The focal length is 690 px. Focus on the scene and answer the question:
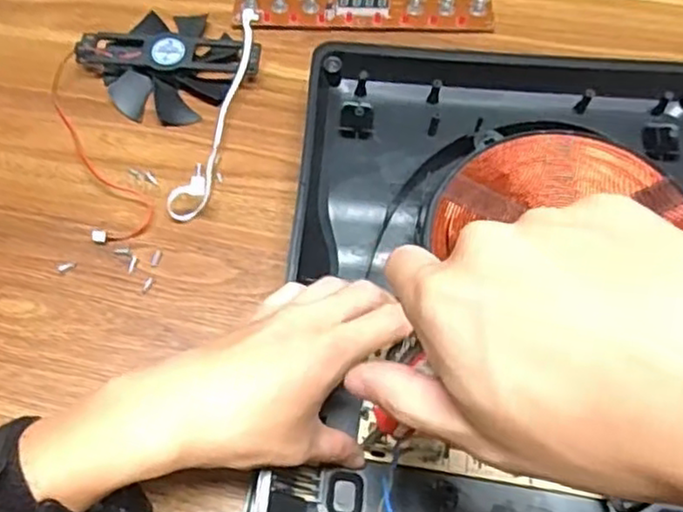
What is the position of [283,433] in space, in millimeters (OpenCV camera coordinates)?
(-29, 86, 334)

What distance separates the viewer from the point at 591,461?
0.188 m

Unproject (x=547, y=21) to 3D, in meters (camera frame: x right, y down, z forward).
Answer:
(0.163, -0.188, 0.579)

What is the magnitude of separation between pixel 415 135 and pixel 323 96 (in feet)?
0.231

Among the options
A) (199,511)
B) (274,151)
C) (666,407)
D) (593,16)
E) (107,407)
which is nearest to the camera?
(666,407)

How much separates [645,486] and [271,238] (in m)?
0.332

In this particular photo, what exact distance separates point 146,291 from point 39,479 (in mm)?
190

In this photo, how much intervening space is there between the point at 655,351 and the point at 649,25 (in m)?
0.471

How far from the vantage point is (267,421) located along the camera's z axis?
327 mm

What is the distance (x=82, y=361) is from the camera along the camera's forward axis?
43.7 cm

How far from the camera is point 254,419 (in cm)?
32.4

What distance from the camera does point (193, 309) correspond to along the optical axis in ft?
1.497

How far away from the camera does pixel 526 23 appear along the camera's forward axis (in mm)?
577

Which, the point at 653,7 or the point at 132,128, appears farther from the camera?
the point at 653,7

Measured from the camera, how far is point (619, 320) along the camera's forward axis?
18.3cm

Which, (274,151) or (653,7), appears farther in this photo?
(653,7)

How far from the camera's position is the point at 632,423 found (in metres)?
0.179

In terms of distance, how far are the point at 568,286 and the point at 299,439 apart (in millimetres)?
190

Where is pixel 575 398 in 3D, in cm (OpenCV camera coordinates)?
(6.0, 3.7, 18.5)

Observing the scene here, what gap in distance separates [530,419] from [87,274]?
0.357 meters

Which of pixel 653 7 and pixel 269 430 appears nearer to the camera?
pixel 269 430

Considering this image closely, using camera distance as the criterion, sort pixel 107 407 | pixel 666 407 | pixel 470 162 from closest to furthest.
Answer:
pixel 666 407 → pixel 107 407 → pixel 470 162

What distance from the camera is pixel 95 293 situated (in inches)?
18.14
